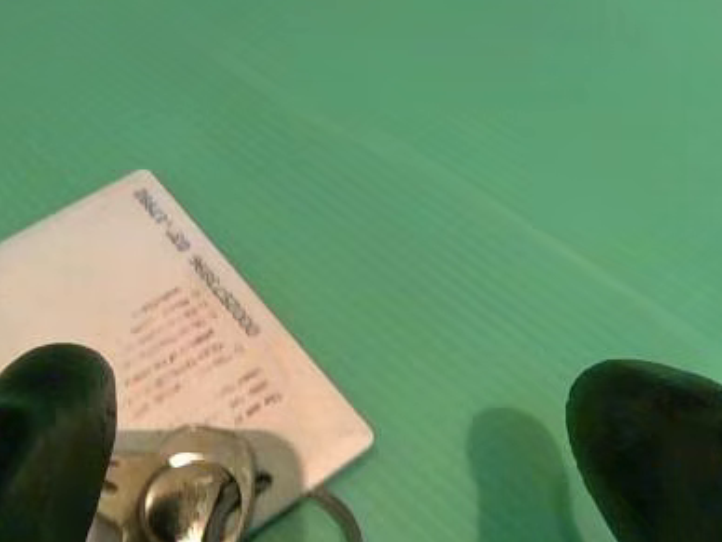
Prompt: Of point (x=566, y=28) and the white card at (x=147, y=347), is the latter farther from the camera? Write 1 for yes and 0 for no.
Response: 0

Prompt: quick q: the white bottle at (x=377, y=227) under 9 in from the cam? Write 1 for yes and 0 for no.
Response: no white bottle visible

